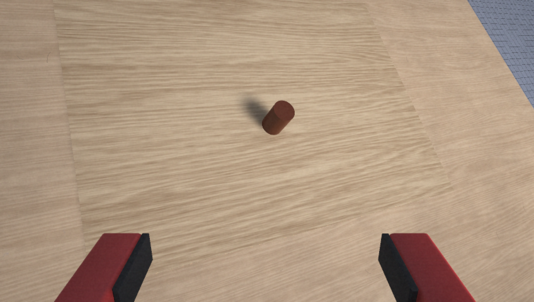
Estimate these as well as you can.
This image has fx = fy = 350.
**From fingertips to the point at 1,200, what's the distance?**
~9.2 in.

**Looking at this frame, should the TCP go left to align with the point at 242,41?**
Yes.

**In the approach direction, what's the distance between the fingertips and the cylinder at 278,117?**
~9.0 in.

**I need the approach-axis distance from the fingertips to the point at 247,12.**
~14.1 in.

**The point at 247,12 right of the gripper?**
No.

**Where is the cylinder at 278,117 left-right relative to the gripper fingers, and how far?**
Right 0.5 in.

